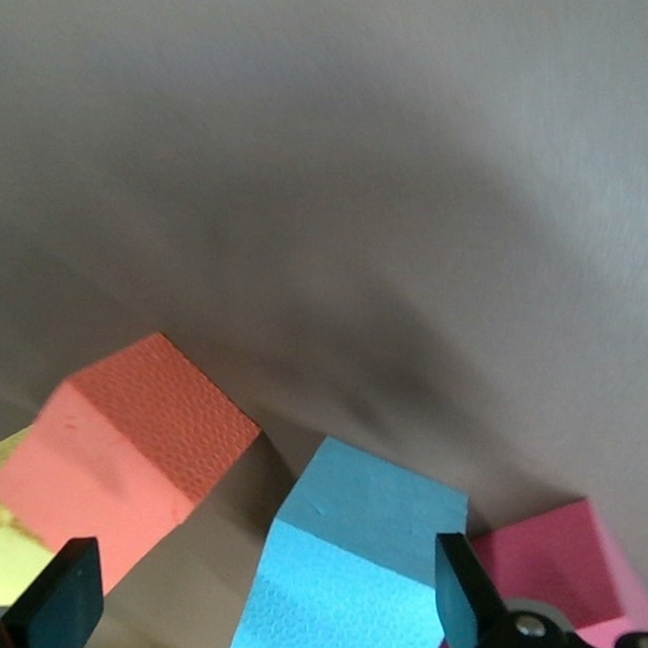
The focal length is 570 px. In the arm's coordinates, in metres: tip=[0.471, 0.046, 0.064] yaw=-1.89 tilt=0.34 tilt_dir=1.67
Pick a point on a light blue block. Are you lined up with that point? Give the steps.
Light blue block: at (348, 581)
Where the gripper would land: (275, 533)
Gap right in the picture: about 0.023 m
Gap up in the picture: about -0.011 m
Picture right, in the arm's axes = (cos(yaw), sin(yaw)) = (cos(-1.89), sin(-1.89)) = (-0.314, -0.949)
Picture up, in the arm's axes = (-sin(yaw), cos(yaw)) = (0.949, -0.314)
Move = gap right * picture right + gap up * picture up = 0.023 * (-0.314, -0.949) + (-0.011) * (0.949, -0.314) = (-0.018, -0.018) m
Target = tip + move = (0.471, 0.046) + (-0.018, -0.018) = (0.453, 0.028) m
Distance to move = sqrt((-0.018)^2 + (-0.018)^2) = 0.025 m
Lined up (within 0.02 m)? 0.025 >= 0.02, so no
